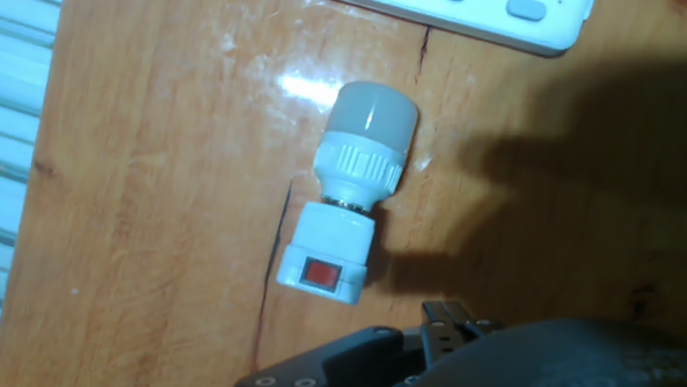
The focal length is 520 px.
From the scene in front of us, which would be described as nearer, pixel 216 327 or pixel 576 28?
pixel 576 28

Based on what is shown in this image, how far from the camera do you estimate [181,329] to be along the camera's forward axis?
353mm

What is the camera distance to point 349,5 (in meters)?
0.314

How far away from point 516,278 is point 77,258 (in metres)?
0.287

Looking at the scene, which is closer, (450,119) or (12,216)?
(450,119)

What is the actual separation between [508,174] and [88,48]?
0.272 m

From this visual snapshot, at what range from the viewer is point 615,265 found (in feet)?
1.059

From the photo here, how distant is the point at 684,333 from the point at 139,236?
35.2cm

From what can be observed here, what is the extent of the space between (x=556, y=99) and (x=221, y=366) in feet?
0.900

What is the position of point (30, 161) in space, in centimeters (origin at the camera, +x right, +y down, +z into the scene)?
(-20.4, -2.1, 34.8)

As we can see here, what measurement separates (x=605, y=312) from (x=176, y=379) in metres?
0.284

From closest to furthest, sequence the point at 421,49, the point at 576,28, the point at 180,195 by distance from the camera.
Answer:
the point at 576,28 → the point at 421,49 → the point at 180,195

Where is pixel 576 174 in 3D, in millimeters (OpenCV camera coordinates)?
(142, -12, 317)

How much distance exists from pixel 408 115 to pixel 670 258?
188 millimetres

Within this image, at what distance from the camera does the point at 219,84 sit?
12.91 inches

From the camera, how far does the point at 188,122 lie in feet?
1.093

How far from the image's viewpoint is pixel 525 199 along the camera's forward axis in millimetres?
322

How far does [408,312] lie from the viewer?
0.338 metres

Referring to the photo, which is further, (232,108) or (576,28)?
(232,108)

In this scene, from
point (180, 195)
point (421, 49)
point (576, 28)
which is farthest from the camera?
point (180, 195)

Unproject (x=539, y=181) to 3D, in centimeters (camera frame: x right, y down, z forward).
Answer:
(12.0, -0.7, 32.0)

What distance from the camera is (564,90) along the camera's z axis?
0.311m

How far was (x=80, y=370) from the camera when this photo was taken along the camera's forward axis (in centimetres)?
36.3
